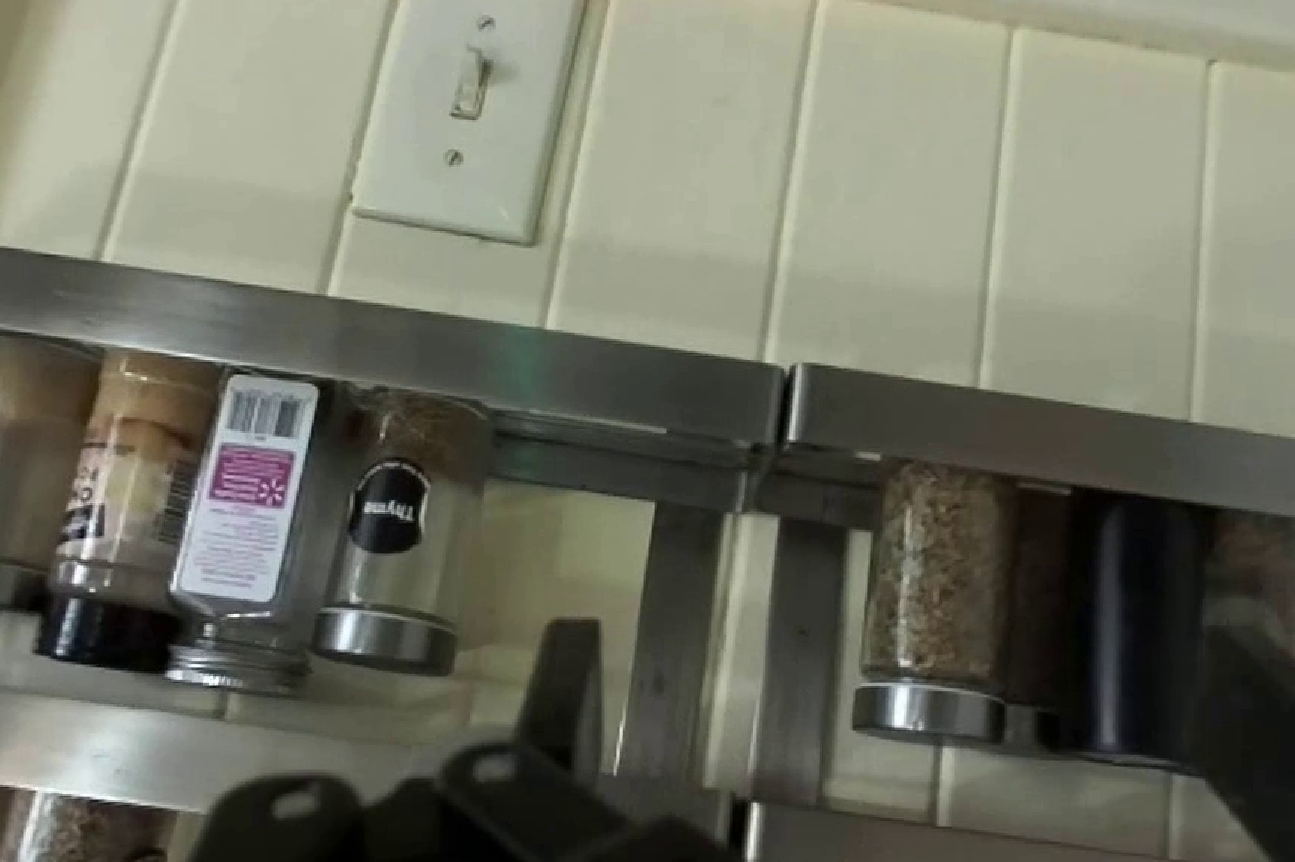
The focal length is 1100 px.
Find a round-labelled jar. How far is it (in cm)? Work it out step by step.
Location: (392, 605)
Edges: (346, 521), (471, 544)
Apparent span = sqrt((471 - 346)**2 + (544 - 521)**2) = 127 px
True span ~ 3.9 cm
Depth = focal length * true span / apparent span = 1100 * 3.9 / 127 = 33.8 cm
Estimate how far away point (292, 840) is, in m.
0.10
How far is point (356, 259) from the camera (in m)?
0.42
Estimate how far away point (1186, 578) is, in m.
0.33
